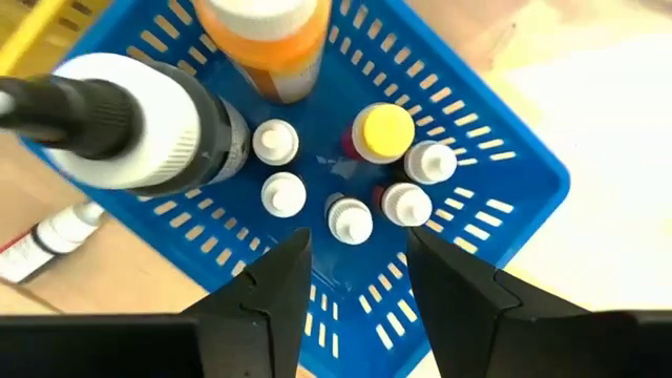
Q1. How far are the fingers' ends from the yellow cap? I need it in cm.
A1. around 3.8 centimetres

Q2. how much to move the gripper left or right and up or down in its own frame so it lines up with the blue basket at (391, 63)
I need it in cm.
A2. right by 1.2 centimetres, then up by 5.5 centimetres

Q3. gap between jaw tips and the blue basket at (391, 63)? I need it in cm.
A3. around 7.4 centimetres

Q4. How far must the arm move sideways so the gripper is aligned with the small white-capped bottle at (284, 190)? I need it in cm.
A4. left by 2.9 centimetres

